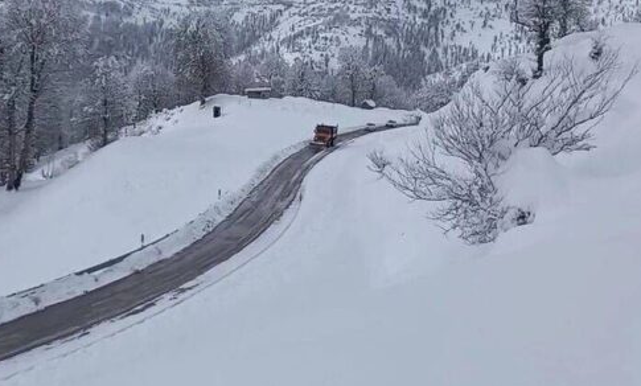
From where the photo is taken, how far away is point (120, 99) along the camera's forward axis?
70.3 meters

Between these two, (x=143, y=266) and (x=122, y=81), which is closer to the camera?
(x=143, y=266)

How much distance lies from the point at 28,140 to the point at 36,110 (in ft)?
15.9

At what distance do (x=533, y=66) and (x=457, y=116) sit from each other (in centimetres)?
3378

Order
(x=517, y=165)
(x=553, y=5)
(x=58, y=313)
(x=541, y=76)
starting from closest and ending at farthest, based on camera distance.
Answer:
1. (x=517, y=165)
2. (x=58, y=313)
3. (x=541, y=76)
4. (x=553, y=5)

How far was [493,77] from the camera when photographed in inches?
1678

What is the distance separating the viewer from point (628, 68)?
37.3 metres

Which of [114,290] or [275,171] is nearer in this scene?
[114,290]

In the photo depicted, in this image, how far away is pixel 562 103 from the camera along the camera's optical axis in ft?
53.2

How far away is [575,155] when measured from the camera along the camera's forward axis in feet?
75.6

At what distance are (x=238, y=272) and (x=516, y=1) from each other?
3658 centimetres

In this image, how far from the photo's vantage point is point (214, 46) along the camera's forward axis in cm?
6345

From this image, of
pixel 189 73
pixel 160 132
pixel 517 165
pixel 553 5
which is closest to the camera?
pixel 517 165

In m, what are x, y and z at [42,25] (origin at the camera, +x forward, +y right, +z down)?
(36.03, -19.24, -11.58)

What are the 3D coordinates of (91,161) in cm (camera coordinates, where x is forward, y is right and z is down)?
(3893, -1677, -230)

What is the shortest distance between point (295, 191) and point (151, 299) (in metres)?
16.6

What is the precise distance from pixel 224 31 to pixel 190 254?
4928 cm

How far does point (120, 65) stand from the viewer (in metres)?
73.1

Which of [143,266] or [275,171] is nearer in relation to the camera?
[143,266]

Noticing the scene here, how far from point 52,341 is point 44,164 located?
45.1 metres

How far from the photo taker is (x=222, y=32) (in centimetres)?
6650

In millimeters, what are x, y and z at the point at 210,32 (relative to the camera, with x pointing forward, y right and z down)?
(63238, -13252, -19385)

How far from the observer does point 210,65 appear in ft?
210
